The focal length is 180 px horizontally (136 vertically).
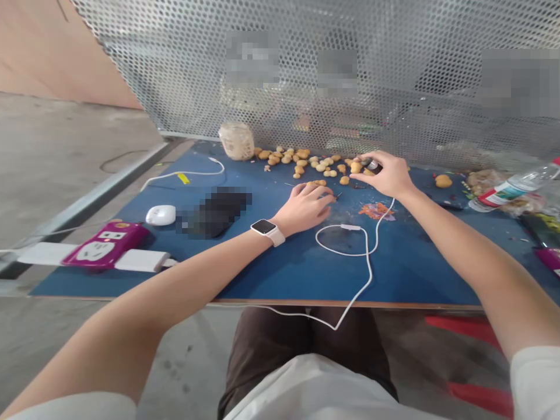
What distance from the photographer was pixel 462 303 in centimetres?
27.5

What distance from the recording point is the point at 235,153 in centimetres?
54.6

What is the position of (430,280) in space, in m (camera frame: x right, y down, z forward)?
(0.285, 0.178, 0.297)

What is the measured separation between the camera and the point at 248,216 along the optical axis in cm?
42.1

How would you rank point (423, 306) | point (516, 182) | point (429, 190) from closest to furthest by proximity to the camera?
point (423, 306) → point (516, 182) → point (429, 190)

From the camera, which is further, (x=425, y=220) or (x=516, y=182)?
(x=516, y=182)

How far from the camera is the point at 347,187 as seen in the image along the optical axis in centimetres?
50.2

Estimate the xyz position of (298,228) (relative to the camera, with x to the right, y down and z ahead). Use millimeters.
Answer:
(37, 45, 342)

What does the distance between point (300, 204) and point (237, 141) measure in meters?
0.324

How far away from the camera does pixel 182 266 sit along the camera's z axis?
0.272 meters

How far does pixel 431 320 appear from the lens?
0.856 meters

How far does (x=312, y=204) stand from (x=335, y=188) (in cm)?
20.4

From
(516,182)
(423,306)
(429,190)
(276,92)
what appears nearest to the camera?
(423,306)

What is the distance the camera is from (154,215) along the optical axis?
1.311ft

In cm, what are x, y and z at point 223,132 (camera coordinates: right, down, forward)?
(-14.0, -26.4, 50.7)

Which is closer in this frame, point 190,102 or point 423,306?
point 423,306

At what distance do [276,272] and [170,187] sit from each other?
0.366m

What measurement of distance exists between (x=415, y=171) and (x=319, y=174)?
379mm

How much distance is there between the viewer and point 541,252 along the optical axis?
33.1cm

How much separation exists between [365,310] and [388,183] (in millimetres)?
499

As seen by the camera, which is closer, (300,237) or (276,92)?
(300,237)

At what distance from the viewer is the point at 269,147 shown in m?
0.621

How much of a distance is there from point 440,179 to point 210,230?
0.703 meters
